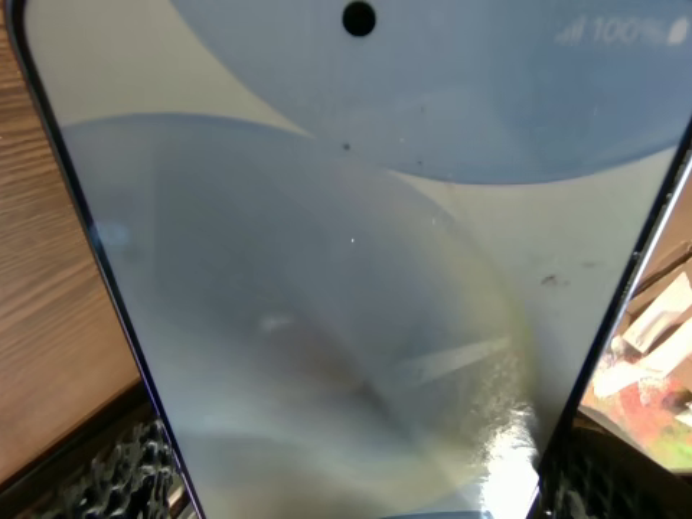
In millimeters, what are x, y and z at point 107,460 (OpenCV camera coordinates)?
(-36, 31, 73)

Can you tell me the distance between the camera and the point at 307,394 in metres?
0.081

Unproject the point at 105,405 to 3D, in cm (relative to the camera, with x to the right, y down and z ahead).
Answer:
(-18.4, 11.3, 36.6)

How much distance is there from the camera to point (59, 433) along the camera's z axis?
13.03 inches

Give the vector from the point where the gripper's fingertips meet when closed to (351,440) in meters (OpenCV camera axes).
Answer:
(-0.002, 0.000, -0.008)

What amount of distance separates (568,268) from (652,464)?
0.030m

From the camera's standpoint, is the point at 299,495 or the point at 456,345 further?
the point at 299,495

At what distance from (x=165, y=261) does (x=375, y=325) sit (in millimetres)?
32

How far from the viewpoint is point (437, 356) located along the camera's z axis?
0.247ft

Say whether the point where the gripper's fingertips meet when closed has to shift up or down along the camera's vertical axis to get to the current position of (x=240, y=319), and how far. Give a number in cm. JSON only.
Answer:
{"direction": "up", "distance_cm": 2.5}

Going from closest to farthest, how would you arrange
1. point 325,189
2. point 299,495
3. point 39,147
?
point 325,189, point 299,495, point 39,147

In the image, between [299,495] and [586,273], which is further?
[299,495]

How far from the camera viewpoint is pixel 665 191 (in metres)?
0.059

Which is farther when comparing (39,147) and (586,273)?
(39,147)

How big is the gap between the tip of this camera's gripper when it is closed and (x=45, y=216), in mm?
151

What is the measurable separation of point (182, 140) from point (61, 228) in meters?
0.161

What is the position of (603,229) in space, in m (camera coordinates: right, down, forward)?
(0.035, -0.004, 0.062)

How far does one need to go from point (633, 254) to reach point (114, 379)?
0.359 m

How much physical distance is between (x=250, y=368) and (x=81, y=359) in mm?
251

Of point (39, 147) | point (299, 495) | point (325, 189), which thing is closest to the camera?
point (325, 189)

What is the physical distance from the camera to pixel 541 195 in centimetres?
6.0

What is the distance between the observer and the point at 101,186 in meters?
0.062

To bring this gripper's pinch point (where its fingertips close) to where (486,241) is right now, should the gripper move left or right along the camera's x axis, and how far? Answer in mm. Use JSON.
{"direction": "right", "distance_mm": 16}

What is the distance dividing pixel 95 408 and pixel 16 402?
0.103 m

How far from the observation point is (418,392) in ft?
0.261

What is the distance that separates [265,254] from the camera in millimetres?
67

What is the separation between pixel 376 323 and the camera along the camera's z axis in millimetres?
73
